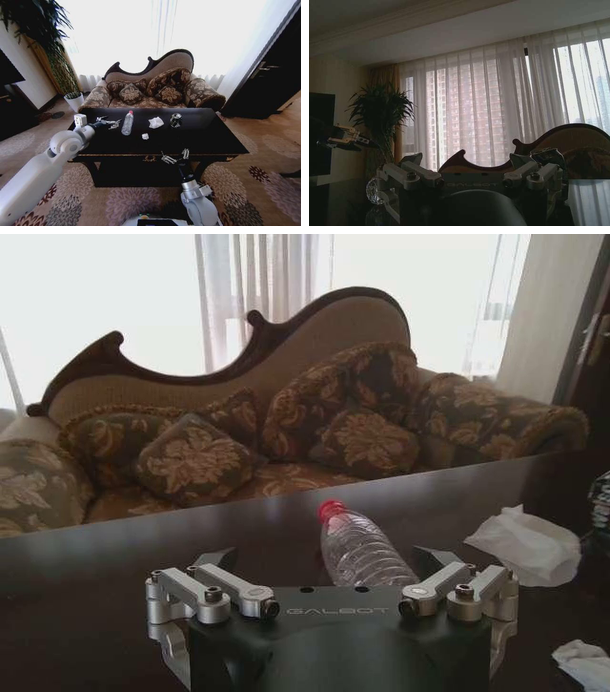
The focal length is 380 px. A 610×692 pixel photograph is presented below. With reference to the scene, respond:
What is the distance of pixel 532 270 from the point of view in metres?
2.00

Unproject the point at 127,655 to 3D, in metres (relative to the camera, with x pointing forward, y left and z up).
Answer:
(0.287, 0.137, -0.146)

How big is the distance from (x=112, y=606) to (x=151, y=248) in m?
1.94

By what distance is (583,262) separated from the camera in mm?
1755

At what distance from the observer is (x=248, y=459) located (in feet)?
4.22

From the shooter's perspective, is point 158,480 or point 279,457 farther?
point 279,457

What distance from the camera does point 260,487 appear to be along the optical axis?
49.90 inches

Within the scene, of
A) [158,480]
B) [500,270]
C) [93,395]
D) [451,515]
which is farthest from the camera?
[500,270]

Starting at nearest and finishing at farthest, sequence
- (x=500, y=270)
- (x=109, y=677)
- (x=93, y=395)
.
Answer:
(x=109, y=677) → (x=93, y=395) → (x=500, y=270)

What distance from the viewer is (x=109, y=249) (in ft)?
5.65

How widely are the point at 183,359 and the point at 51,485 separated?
46.65 inches

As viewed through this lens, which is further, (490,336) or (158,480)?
(490,336)

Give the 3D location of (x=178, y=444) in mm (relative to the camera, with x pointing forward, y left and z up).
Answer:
(1269, 430, 75)

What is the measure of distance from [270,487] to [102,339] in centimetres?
83.6

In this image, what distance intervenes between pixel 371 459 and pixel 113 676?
115.5cm

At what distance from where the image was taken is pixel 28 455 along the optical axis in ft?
3.59

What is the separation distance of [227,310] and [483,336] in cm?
186.2

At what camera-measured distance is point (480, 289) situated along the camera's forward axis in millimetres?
2573

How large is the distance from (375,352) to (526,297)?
1165 millimetres

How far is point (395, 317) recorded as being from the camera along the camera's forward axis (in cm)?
172.1

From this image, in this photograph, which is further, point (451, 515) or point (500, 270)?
point (500, 270)

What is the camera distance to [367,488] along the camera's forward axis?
0.54 meters

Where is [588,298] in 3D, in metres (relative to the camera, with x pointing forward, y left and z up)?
(1.752, -1.320, 0.785)
